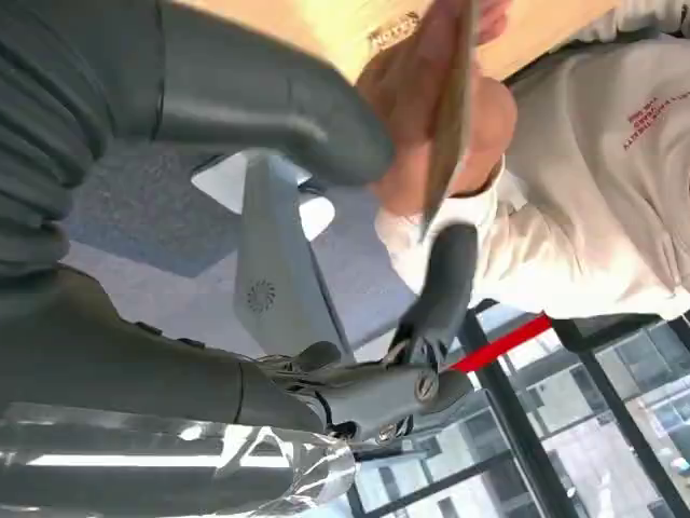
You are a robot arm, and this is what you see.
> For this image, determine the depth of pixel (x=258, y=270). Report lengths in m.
1.363 m
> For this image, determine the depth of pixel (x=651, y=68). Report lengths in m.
0.561 m
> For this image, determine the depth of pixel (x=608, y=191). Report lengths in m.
0.574 m
